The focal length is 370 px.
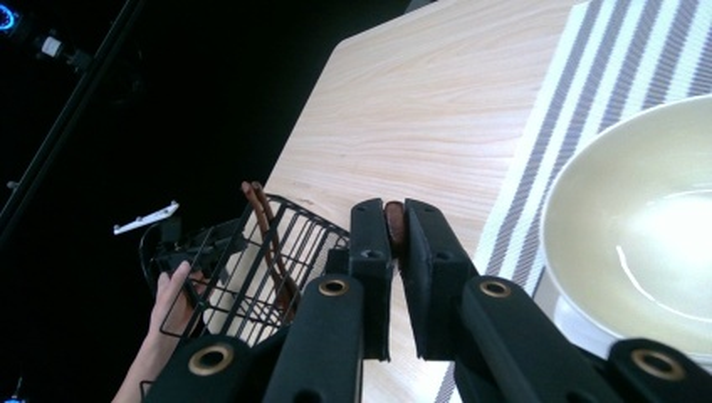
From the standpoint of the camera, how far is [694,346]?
164 mm

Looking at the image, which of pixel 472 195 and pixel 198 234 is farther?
pixel 198 234

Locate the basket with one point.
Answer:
(251,271)

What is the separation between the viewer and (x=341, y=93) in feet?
2.082

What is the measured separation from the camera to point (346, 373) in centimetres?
5.0

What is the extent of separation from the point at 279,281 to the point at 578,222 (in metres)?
0.262

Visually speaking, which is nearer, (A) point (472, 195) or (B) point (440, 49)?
(A) point (472, 195)

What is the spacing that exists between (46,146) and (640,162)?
1221mm

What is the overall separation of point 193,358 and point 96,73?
1.188 m

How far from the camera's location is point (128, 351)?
46.43 inches

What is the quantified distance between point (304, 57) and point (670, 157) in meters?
1.251

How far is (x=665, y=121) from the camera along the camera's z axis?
183 millimetres

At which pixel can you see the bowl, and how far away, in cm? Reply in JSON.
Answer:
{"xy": [647, 227], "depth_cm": 20.8}

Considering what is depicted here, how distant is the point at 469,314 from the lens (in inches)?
2.61

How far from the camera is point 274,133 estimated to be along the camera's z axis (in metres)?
1.293

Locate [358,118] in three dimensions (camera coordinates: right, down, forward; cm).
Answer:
(0.5, -12.5, 55.2)

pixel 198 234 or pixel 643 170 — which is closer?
pixel 643 170

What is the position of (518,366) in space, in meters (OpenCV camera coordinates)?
(0.022, 0.022, 0.049)

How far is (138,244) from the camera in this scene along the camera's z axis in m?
1.127
